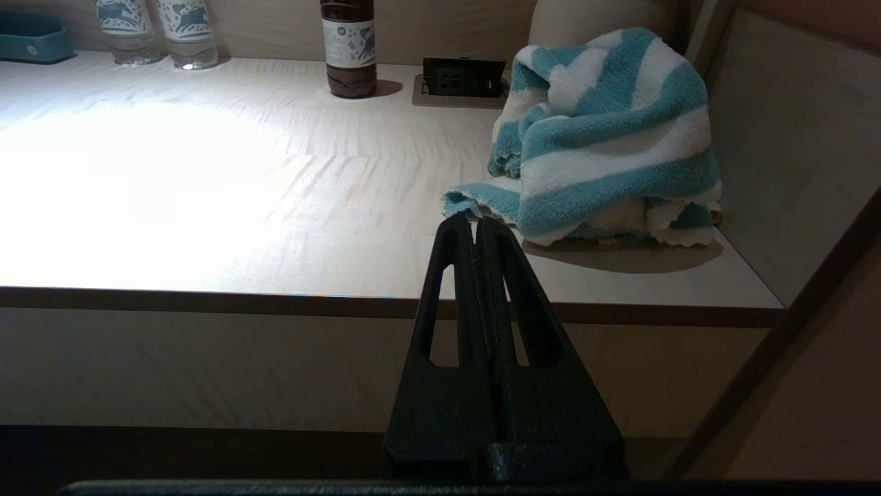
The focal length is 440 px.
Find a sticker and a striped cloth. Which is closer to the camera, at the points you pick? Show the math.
Sticker: at (349, 43), depth ~ 53.5 cm
Striped cloth: at (603, 169), depth ~ 30.1 cm
Depths: 30.1 < 53.5
Closer to the camera: striped cloth
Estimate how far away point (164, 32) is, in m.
0.621
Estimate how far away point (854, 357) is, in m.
0.278
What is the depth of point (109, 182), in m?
0.390
